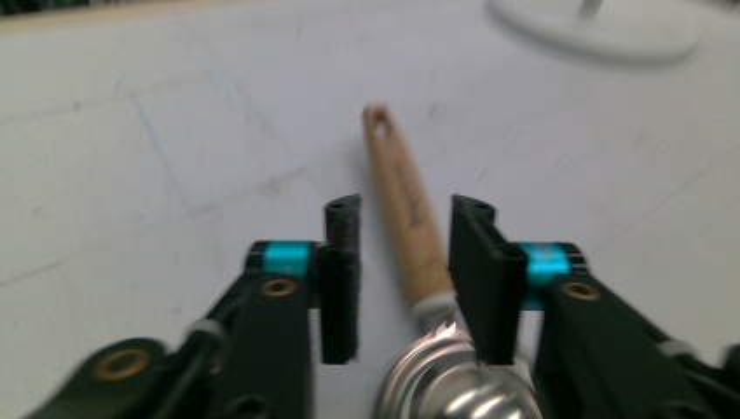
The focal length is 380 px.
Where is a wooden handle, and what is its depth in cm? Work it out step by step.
Position in the image: (407, 208)
Opposite edges: (382, 208), (424, 197)
Span in pixels = sqrt((424 - 382)**2 + (208 - 197)**2) = 43 px
Real span ~ 2.1 cm
Distance = focal length * real span / span in pixels = 380 * 2.1 / 43 = 18.6 cm
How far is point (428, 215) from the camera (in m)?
0.174
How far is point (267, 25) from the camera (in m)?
0.346
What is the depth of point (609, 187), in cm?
22.6
